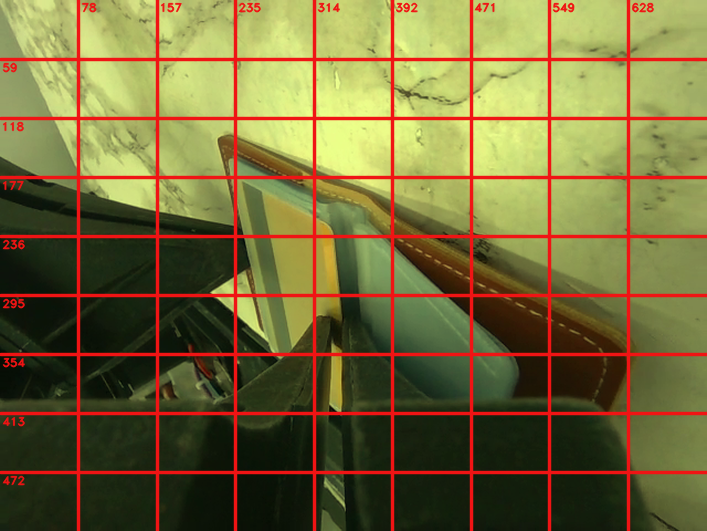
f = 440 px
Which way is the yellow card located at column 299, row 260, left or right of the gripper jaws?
left
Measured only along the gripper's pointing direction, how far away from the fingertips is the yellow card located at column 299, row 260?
1.5 cm
